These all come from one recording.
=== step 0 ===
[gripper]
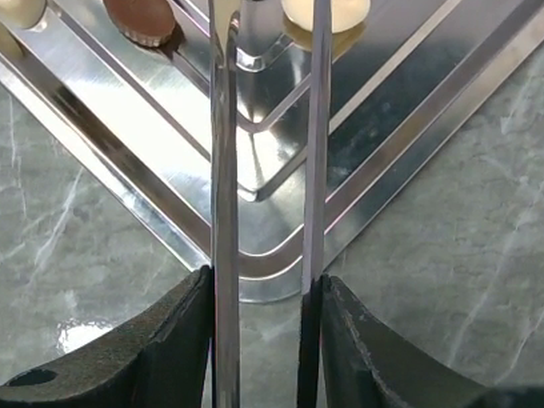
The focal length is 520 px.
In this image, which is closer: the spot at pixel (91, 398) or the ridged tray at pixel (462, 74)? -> The spot at pixel (91, 398).
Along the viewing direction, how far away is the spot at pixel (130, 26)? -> 23.7cm.
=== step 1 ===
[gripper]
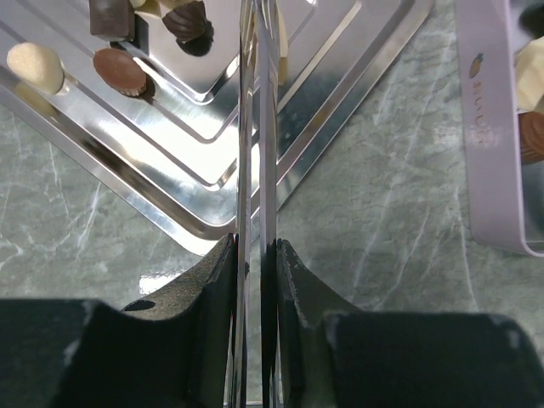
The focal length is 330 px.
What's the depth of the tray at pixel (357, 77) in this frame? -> 23.1cm.
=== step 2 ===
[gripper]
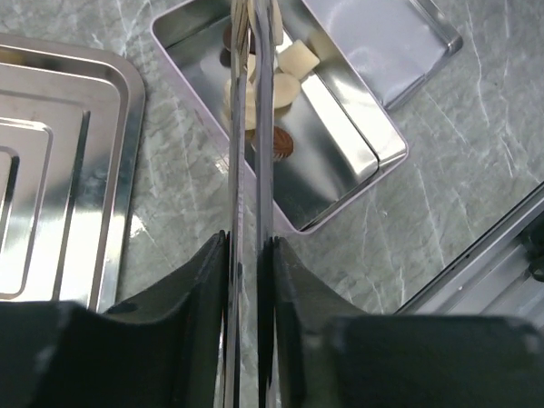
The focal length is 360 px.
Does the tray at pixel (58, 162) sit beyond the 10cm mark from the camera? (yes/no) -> Yes.
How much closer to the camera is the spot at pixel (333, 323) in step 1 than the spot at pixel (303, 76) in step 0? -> 21.8cm.
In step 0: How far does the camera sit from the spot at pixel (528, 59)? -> 25.0cm.
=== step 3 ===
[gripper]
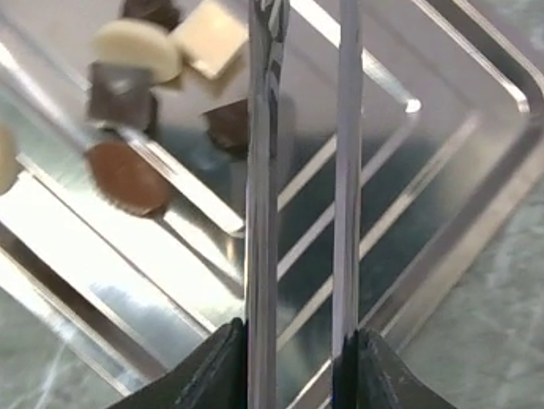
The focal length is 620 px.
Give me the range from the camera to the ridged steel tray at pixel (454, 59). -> 32.2cm.
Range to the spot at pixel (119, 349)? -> 27.1cm.
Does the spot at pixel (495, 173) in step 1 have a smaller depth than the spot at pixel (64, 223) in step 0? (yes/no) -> Yes.
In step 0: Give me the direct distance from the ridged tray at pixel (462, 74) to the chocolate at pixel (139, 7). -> 15.3cm.
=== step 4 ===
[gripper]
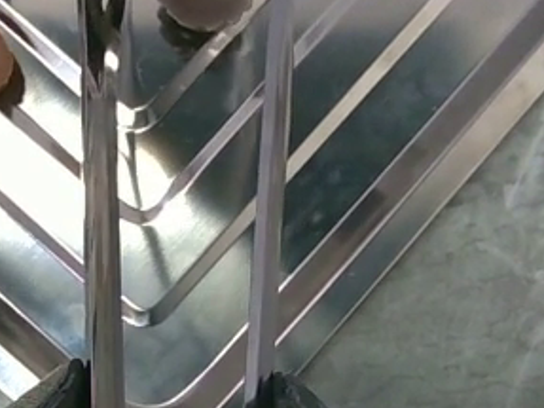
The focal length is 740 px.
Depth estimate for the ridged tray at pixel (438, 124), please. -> 24.8cm.
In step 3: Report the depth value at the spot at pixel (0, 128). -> 28.2cm.
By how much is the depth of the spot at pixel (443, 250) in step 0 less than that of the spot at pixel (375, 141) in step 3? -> 6.2cm.
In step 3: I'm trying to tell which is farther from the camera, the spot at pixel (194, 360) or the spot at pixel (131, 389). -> The spot at pixel (131, 389).
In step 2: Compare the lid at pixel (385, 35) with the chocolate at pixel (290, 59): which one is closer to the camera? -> The chocolate.
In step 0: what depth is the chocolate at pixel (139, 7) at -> 23.7cm.
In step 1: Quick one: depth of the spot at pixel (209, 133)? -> 23.9cm.
